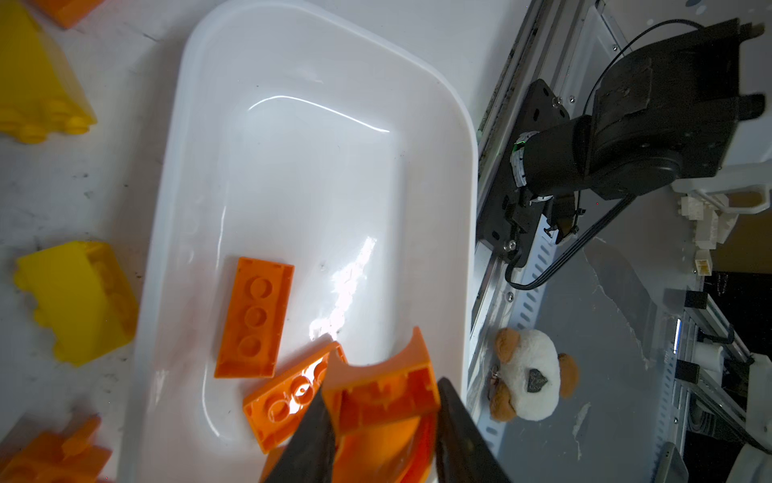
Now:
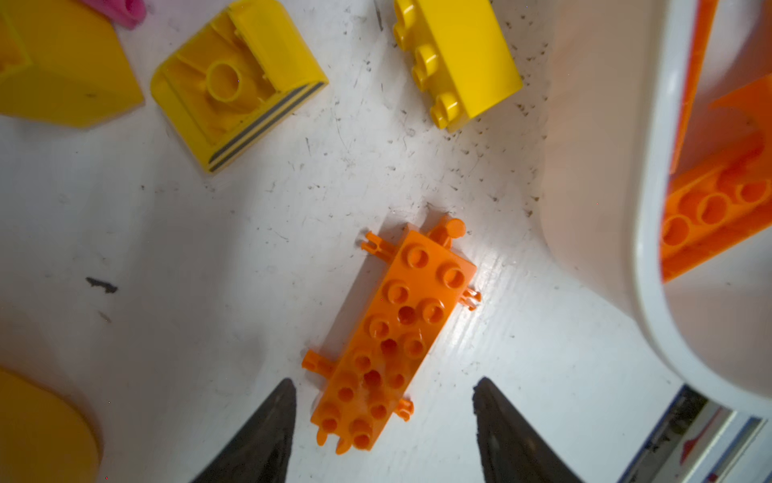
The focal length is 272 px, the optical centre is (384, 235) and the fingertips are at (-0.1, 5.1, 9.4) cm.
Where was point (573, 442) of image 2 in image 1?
out of view
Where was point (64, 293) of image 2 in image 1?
out of view
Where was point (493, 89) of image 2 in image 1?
[95, 348]
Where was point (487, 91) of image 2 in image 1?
[90, 349]
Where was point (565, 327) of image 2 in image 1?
out of view
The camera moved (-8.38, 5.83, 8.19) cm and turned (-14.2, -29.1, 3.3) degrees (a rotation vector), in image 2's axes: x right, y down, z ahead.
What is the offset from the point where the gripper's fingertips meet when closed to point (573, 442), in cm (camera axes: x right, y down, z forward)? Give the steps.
Match in image 1: out of view, so can't triangulate
Depth ≈ 14.6 cm
Right of the camera ≈ 10.2 cm
Down from the camera ≈ 10.4 cm
From the fingertips = (right, down, depth) − fingertips = (10.2, 10.4, 14.6) − (-0.1, 5.1, 9.4) = (10.3, 5.3, 5.2) cm
Would closing now pinch that exact spot? no
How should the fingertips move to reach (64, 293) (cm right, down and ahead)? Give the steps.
Match in image 1: out of view, so can't triangulate
Depth ≈ 13.6 cm
Right of the camera ≈ -16.1 cm
Down from the camera ≈ 2.7 cm
From the fingertips = (right, down, depth) − fingertips = (-16.1, 2.7, 13.6) − (-0.1, 5.1, 9.4) = (-16.0, -2.4, 4.2) cm
Would closing now pinch that exact spot? no
